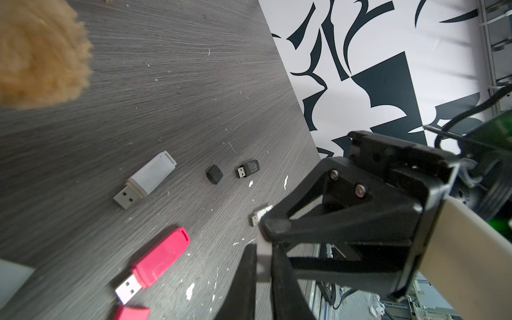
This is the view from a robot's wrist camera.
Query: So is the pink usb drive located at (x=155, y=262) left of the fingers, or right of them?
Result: left
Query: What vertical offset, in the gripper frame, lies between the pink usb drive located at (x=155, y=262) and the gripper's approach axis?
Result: down: 1.6 in
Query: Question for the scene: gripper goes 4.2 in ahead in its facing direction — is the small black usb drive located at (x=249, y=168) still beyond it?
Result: yes
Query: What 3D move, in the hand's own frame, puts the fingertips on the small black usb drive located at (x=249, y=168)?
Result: left: 0.6 in, down: 1.9 in, forward: 6.5 in
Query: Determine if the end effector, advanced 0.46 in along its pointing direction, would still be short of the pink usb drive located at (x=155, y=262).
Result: yes
